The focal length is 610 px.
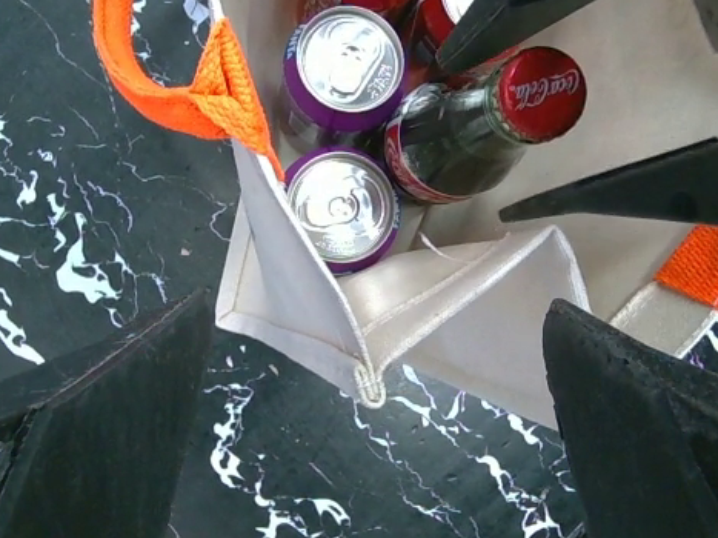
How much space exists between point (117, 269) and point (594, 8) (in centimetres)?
32.3

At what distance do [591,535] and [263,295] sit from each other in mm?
296

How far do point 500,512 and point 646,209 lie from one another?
33.4 cm

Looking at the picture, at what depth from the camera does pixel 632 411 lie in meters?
0.096

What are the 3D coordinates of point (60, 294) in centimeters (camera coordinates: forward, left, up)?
(38.1, 18.5, -1.5)

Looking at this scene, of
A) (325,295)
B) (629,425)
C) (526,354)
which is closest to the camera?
(629,425)

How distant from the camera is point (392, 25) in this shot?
333 millimetres

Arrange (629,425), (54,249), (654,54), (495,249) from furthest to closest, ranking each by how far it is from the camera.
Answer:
(54,249) → (654,54) → (495,249) → (629,425)

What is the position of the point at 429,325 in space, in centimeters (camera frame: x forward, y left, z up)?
(16.1, -1.9, -1.5)

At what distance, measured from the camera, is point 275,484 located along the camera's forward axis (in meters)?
0.402

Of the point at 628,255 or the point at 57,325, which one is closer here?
the point at 628,255

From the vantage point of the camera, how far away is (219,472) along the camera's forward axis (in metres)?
0.397

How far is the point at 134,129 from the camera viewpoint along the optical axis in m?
0.388

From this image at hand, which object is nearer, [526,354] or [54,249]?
[526,354]

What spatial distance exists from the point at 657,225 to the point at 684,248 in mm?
19

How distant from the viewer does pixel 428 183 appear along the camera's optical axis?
0.263 meters

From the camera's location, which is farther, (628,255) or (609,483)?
(628,255)

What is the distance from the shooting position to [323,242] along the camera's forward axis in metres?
0.289

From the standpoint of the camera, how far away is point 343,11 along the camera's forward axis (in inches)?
11.58

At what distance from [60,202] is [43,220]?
0.015m

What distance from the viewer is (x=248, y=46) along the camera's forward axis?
282 millimetres

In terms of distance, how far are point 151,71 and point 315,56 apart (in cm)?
15.3

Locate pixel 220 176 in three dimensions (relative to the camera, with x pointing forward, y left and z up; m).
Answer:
(0.397, 0.090, 0.061)
